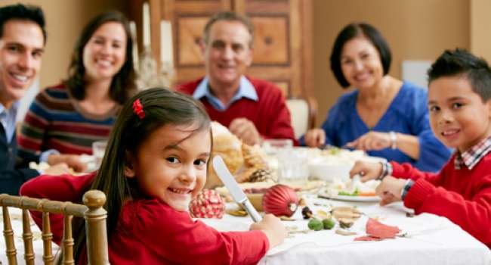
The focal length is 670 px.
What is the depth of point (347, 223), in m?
1.319
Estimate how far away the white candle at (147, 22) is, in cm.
370.9
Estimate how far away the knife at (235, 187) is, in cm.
133.3
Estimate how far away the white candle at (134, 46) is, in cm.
444.7
